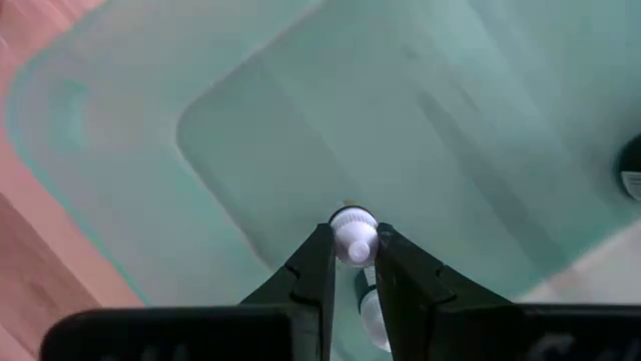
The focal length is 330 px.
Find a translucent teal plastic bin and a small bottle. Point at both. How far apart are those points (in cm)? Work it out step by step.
Translucent teal plastic bin: pixel (212, 116), depth: about 14.9 cm
Small bottle: pixel (371, 312), depth: about 12.8 cm
Offset in the image plane: about 10.7 cm
Depth offset = 14.9 - 12.8 = 2.1 cm
Total distance = sqrt(offset in the image plane^2 + depth offset^2) = sqrt(10.7^2 + 2.1^2) = 10.9 cm
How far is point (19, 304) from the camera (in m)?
0.16
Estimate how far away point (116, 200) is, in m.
0.15
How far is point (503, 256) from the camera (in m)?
0.15
